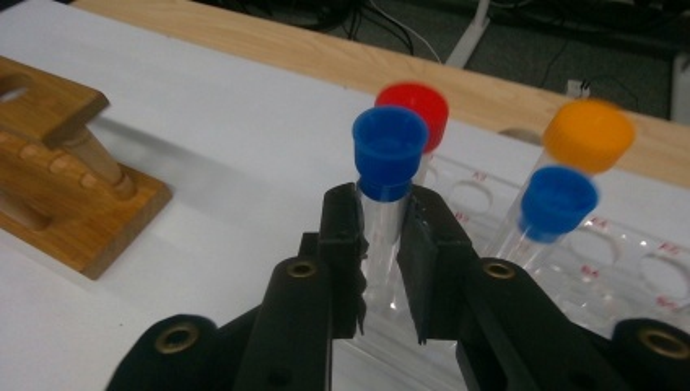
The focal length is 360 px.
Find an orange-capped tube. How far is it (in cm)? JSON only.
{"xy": [588, 134], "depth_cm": 9.7}
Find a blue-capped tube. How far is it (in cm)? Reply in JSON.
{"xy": [388, 155], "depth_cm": 6.9}
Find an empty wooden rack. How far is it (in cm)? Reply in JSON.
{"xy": [57, 171], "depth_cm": 23.4}
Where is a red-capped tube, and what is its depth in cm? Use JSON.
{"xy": [423, 106], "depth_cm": 9.6}
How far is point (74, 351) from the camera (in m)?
0.18
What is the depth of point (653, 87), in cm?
124.4
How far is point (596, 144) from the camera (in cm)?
9.6
